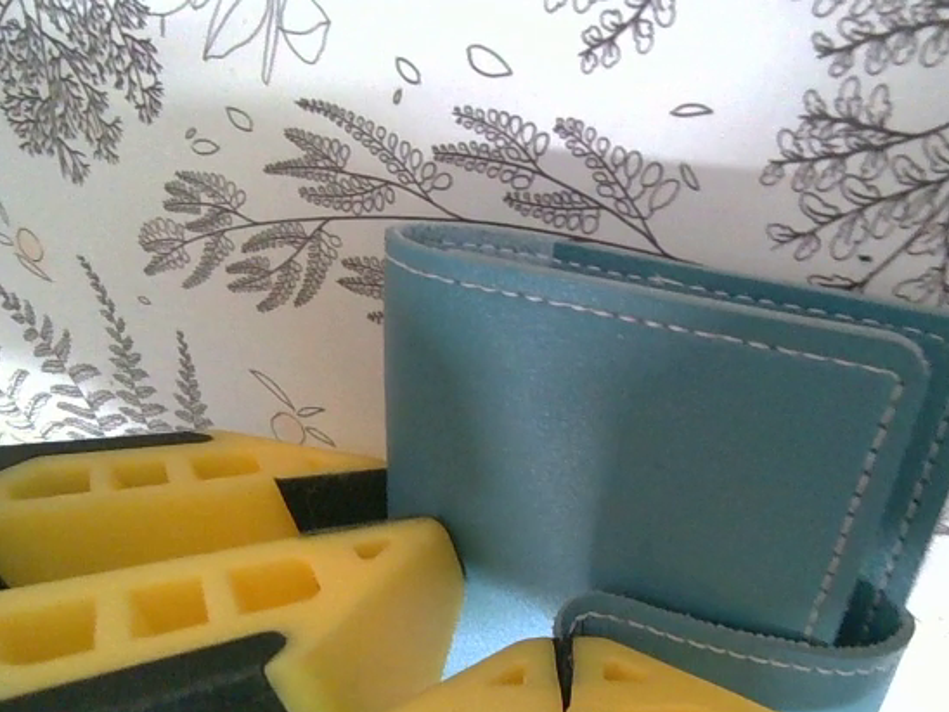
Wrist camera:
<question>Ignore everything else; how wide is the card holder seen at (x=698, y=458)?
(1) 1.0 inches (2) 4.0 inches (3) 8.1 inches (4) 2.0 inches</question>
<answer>4</answer>
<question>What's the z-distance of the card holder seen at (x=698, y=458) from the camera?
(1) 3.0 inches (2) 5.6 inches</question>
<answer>1</answer>
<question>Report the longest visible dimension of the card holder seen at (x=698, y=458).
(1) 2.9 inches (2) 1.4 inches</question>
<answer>1</answer>
